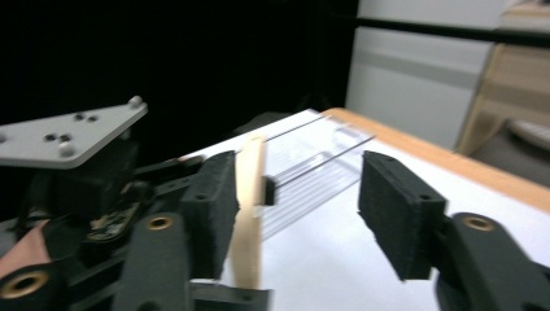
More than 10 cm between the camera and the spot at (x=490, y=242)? No
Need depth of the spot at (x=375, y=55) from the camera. 159.7 cm
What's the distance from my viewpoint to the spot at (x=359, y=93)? 177.3 cm
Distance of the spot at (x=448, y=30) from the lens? 101.2 cm
